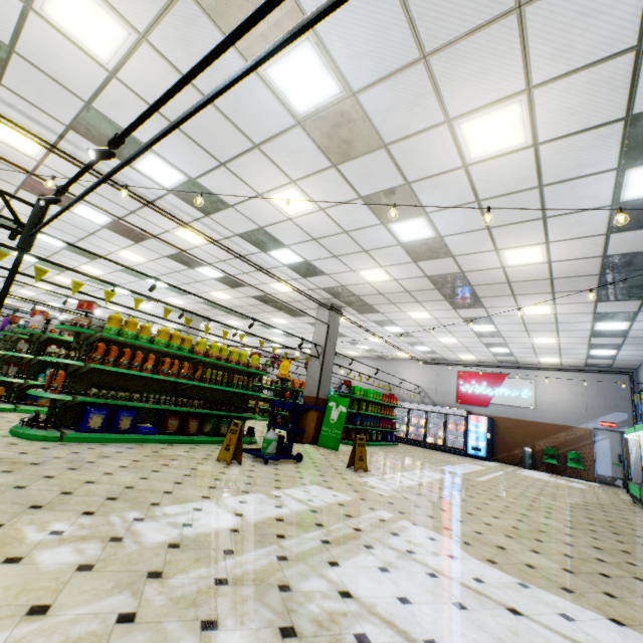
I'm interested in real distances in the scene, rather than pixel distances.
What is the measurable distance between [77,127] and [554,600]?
8.54m

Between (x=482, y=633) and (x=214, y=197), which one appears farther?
(x=214, y=197)

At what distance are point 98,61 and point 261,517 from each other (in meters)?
5.90

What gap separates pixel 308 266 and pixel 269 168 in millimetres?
3843

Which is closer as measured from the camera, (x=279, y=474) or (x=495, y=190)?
(x=495, y=190)

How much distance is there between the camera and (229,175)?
5.84m

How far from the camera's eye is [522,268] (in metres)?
7.37

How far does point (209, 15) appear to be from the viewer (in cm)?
339

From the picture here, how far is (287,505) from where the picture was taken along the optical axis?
4.05 metres

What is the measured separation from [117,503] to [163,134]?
3425 millimetres

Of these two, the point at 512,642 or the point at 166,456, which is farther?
the point at 166,456

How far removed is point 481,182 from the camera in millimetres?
5031

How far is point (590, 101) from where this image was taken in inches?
142

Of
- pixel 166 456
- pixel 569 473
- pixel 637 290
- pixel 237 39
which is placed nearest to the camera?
pixel 237 39

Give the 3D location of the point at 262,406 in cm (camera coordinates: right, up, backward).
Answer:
(-334, -483, -1830)

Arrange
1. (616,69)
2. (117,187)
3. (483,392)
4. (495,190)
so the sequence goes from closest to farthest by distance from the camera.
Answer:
(616,69) → (495,190) → (117,187) → (483,392)

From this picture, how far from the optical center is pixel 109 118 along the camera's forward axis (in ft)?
16.3

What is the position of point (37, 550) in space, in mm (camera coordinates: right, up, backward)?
(-1964, -1582, -2225)

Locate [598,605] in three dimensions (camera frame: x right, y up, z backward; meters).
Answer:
(2.39, -2.45, -2.77)

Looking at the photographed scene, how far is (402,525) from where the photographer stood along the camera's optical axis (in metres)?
4.00

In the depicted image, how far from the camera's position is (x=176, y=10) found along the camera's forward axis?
3.39m

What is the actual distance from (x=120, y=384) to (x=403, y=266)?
700 centimetres

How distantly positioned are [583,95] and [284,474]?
6.69 meters
